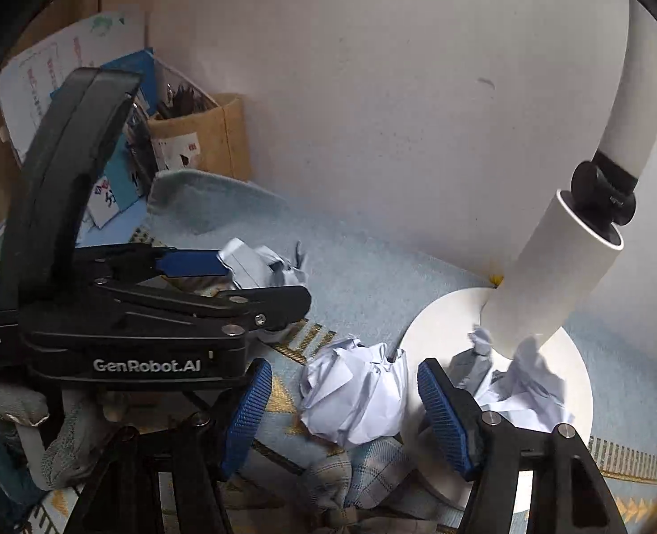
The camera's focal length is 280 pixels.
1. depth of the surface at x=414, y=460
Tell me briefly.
10.0 cm from the camera.
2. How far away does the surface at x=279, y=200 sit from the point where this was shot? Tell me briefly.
24.9 cm from the camera.
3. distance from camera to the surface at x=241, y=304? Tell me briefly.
Depth: 10.0 cm.
